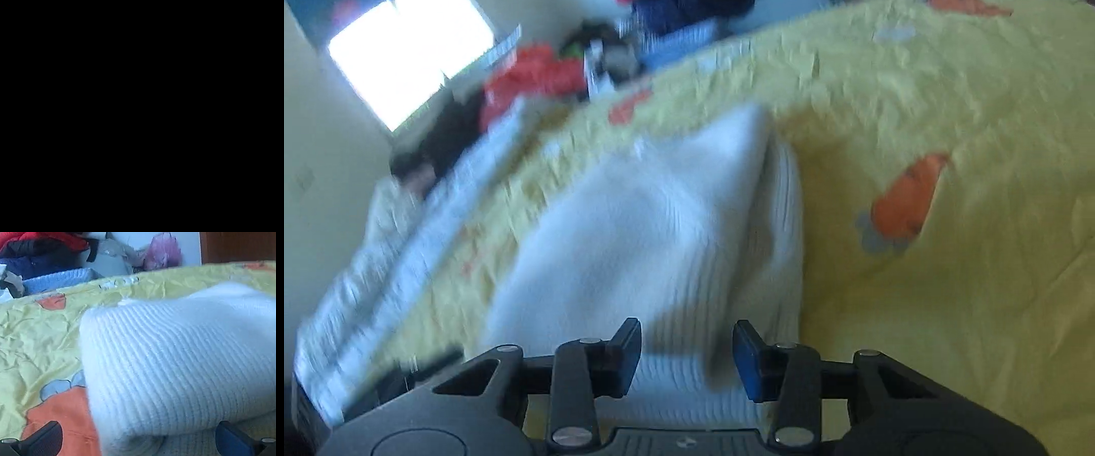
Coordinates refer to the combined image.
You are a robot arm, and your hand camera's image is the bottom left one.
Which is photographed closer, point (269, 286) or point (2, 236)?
point (269, 286)

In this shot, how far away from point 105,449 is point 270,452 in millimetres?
91

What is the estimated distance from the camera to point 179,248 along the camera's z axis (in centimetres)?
221.9

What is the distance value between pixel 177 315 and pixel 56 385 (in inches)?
5.60

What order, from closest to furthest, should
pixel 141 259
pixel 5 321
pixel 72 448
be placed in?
1. pixel 72 448
2. pixel 5 321
3. pixel 141 259

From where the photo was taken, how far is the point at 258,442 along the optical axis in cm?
9.6

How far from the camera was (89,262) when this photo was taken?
5.811 feet

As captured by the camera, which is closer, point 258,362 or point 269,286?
point 258,362

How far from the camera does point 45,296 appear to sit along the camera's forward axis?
656 millimetres

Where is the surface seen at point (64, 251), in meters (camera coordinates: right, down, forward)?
(-0.457, -0.581, 1.584)

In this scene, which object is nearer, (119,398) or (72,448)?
(119,398)

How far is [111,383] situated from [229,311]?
13.0 centimetres

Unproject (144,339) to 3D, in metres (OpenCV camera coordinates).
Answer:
(0.004, -0.003, 0.190)

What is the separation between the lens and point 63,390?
257 millimetres

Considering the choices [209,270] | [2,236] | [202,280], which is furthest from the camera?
[2,236]

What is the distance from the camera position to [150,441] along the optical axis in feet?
0.464

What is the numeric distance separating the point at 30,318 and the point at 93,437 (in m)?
0.341

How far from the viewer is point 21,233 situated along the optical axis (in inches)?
57.63

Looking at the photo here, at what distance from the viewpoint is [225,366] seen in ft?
0.517

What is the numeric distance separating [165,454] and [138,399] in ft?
0.120

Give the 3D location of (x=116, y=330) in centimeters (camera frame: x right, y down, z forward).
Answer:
(-1.8, -1.1, 21.6)

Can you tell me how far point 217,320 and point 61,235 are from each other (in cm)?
162.5

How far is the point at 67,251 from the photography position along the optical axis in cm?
160.8
